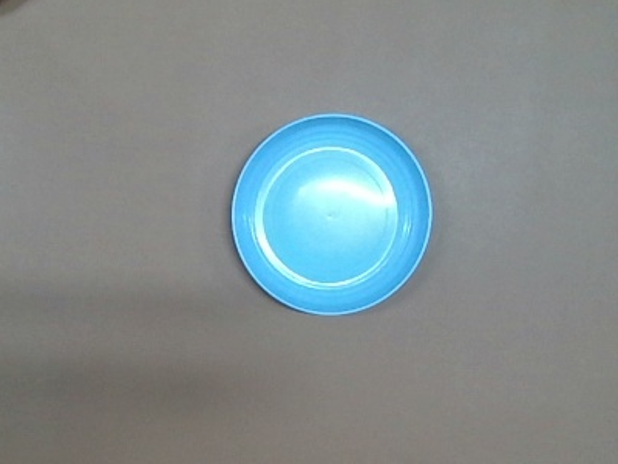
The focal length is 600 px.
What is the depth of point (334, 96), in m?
0.600
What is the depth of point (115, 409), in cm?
65.0
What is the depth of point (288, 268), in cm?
61.7
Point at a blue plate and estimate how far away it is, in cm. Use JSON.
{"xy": [334, 198], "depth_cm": 60.7}
